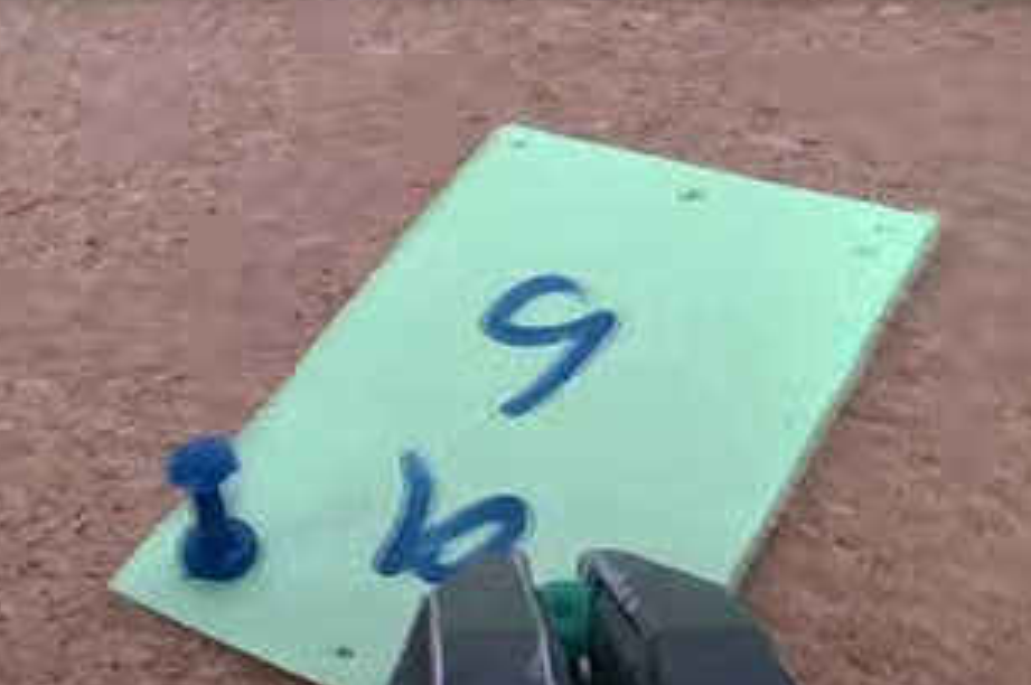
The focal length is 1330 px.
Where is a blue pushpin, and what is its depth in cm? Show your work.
Location: (219, 552)
Edge pixels: (202, 437), (223, 580)
Span in pixels = sqrt((223 - 202)^2 + (580 - 437)^2) = 145 px
True span: about 1.4 cm
Distance from the camera = focal length * true span / span in pixels = 1330 * 1.4 / 145 = 12.8 cm
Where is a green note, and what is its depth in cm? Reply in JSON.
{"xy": [599, 354], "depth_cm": 13.6}
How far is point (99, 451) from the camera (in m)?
0.138
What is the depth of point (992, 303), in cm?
13.3
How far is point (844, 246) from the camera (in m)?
0.141
